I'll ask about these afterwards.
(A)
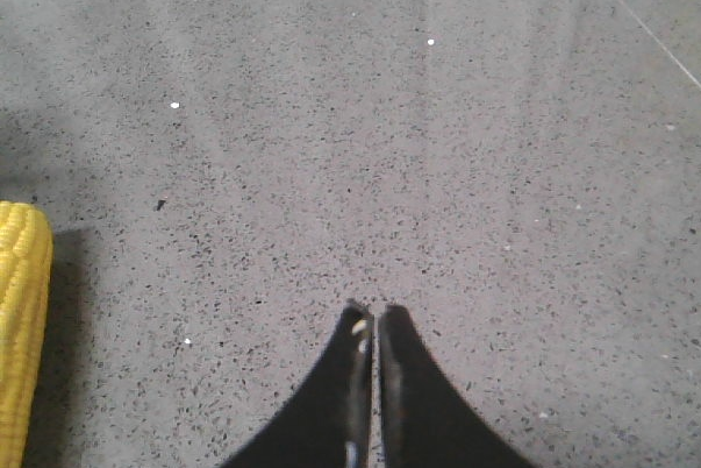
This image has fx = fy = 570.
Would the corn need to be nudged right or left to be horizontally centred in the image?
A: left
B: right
B
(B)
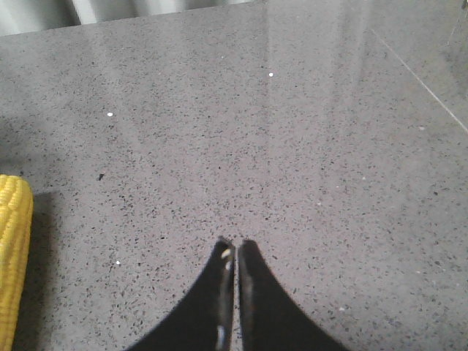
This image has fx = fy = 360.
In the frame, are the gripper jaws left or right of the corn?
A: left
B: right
B
